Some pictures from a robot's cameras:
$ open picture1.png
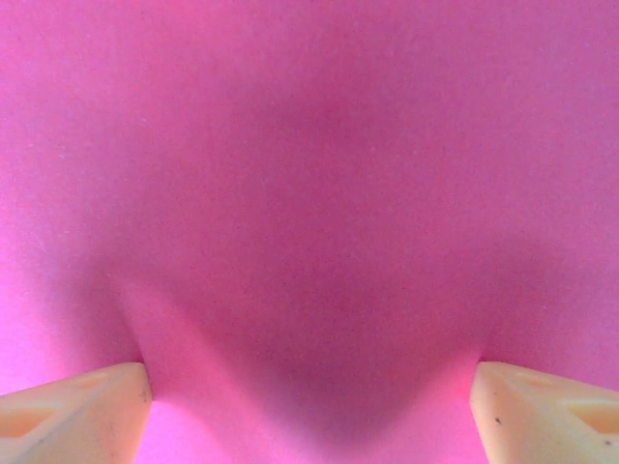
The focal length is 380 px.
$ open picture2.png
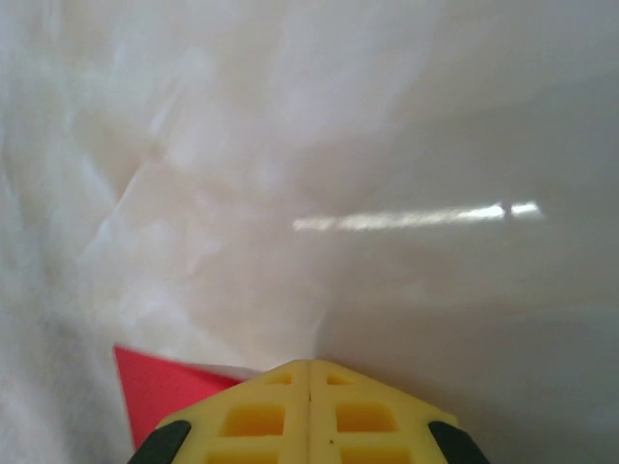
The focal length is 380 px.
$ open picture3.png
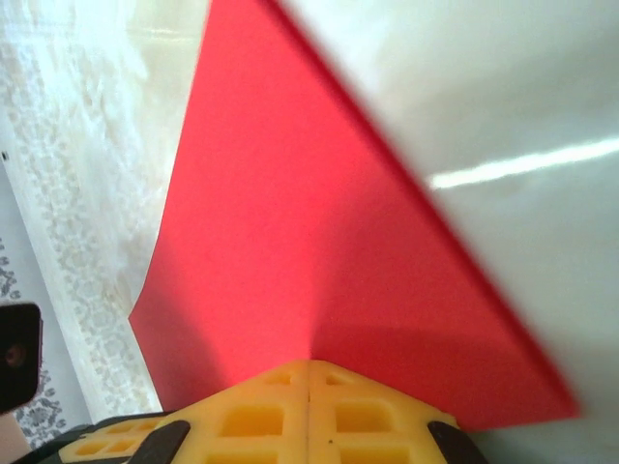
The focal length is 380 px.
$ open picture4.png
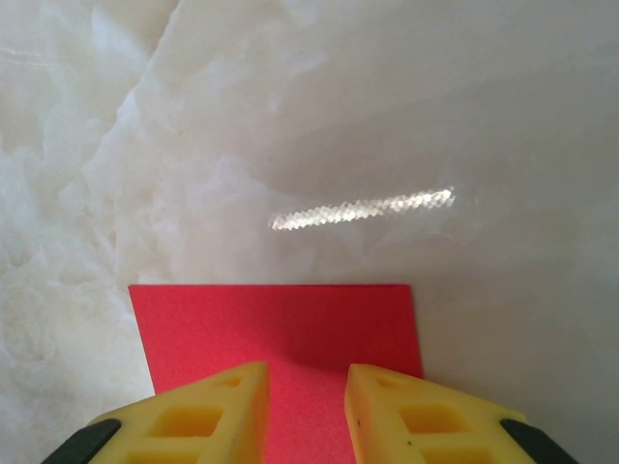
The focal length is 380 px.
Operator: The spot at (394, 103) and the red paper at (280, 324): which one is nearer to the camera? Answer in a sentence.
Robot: Out of the spot at (394, 103) and the red paper at (280, 324), closest to the camera is the spot at (394, 103).
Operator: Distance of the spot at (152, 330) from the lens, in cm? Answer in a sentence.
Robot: The estimated depth of the spot at (152, 330) from the camera is 12.4 centimetres.
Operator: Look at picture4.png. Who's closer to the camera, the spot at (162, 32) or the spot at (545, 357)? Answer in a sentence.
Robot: When the spot at (162, 32) and the spot at (545, 357) are compared by distance to the camera, the closer is the spot at (545, 357).
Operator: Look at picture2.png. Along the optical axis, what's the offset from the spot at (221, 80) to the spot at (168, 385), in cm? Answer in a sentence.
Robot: The camera's distance to the spot at (168, 385) is greater than its distance to the spot at (221, 80) by 4.0 centimetres.
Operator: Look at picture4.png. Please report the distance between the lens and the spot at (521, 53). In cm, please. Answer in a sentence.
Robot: The z-distance from the camera to the spot at (521, 53) is 6.2 centimetres.
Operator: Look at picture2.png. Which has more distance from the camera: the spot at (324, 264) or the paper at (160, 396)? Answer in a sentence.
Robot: For the paper at (160, 396) versus the spot at (324, 264), the deeper object is the paper at (160, 396).
